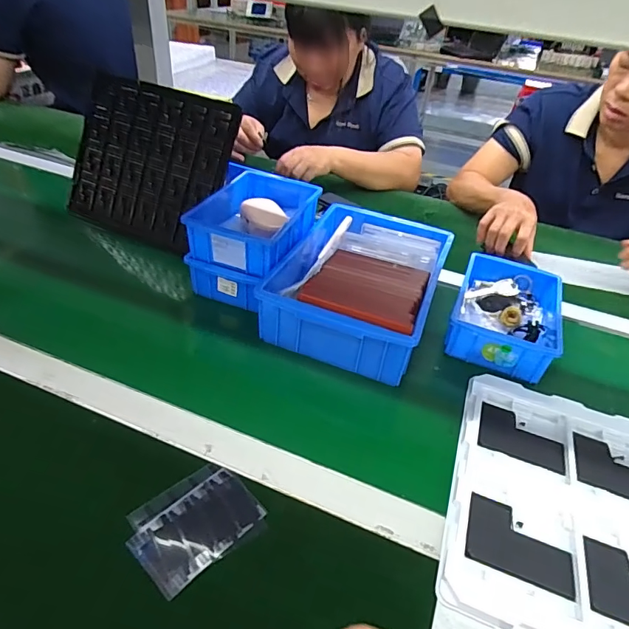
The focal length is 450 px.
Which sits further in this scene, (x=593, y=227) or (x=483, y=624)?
(x=593, y=227)

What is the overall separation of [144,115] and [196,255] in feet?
1.000

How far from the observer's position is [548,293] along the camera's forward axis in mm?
673

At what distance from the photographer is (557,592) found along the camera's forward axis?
370 millimetres

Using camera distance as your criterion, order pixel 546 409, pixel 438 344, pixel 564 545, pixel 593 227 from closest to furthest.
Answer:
pixel 564 545 < pixel 546 409 < pixel 438 344 < pixel 593 227

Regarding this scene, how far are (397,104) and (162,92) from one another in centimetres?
55.1

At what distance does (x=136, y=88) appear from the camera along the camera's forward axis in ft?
2.436

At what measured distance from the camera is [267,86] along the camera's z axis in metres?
1.111

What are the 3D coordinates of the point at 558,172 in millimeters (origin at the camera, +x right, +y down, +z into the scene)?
(526, -306, 961)

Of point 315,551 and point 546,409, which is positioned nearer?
point 315,551

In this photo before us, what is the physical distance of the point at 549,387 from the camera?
582 mm

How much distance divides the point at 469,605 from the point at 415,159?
0.900 meters

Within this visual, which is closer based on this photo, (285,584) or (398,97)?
(285,584)

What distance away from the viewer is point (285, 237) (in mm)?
607

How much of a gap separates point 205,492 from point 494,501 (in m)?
0.275

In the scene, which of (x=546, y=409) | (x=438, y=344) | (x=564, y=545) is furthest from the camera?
(x=438, y=344)

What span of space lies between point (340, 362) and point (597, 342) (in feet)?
2.003

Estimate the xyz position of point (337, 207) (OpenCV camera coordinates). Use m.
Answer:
(0.037, -0.177, 0.733)

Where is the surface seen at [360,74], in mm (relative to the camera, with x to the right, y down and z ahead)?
(108, -562, 1043)

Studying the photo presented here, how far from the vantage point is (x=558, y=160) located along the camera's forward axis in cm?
95.1

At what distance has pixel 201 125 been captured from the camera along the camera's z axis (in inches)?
28.19

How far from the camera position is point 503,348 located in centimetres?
56.0

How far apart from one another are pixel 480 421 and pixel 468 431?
24mm
